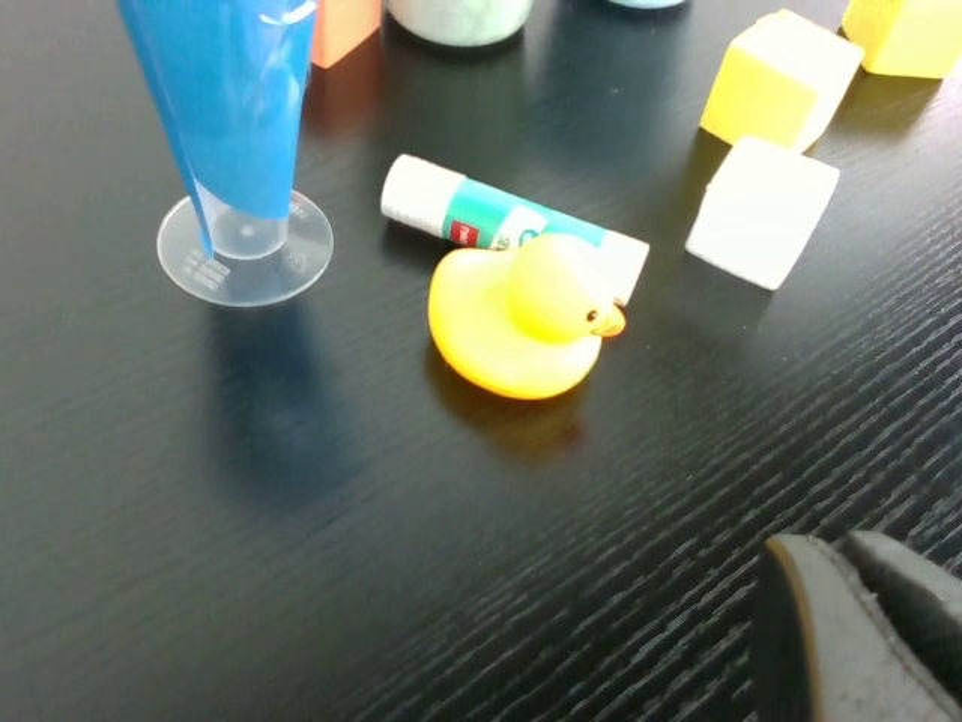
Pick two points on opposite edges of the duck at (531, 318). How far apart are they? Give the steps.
Physical span ~ 5.3 cm
Endpoints: (432, 336), (615, 304)
Apparent span = sqrt((615 - 432)**2 + (336 - 304)**2) = 186 px
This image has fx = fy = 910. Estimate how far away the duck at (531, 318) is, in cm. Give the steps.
Depth = focal length * physical span / apparent span = 910 * 5.3 / 186 = 25.9 cm
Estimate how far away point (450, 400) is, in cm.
25.5
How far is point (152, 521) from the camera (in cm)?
22.2
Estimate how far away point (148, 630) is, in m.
0.20
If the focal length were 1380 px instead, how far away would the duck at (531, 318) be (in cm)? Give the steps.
Depth = focal length * physical span / apparent span = 1380 * 5.3 / 186 = 39.3 cm
